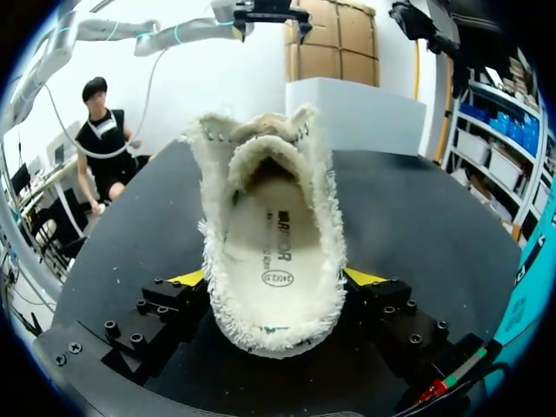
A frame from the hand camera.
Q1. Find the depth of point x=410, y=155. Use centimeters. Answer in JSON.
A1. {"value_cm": 35.8}

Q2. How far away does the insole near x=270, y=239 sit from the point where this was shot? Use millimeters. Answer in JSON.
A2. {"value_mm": 120}

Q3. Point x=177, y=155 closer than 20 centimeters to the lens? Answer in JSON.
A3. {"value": false}

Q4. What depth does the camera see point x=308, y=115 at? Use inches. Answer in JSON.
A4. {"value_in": 4.1}

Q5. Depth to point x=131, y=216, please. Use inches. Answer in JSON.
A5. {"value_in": 7.0}

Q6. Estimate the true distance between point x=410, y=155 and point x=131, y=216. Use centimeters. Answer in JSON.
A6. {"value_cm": 56.1}

